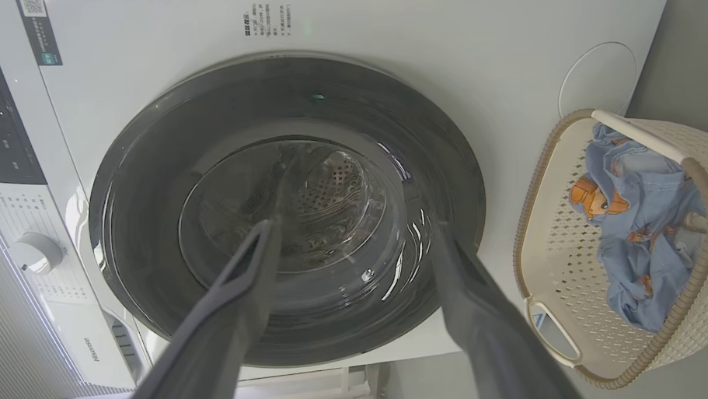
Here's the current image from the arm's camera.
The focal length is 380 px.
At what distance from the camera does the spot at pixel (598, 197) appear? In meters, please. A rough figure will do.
Approximately 0.39 m.

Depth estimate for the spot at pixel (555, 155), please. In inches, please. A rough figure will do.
Approximately 19 in.

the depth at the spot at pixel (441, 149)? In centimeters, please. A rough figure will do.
Approximately 43 cm.

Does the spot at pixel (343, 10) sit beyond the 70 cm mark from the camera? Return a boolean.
False

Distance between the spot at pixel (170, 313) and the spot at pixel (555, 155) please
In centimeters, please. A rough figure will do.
Approximately 54 cm.

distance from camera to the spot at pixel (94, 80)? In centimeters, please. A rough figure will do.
Approximately 37 cm.

